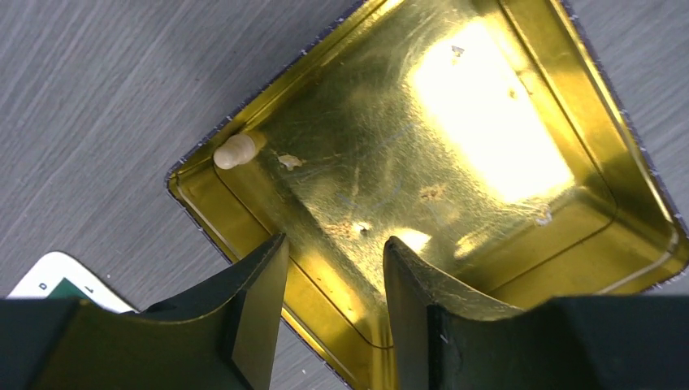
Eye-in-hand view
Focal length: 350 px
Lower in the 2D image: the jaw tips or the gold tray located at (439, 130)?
The jaw tips.
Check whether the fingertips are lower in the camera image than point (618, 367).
No.
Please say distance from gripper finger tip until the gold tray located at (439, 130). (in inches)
Approximately 3.4 inches.
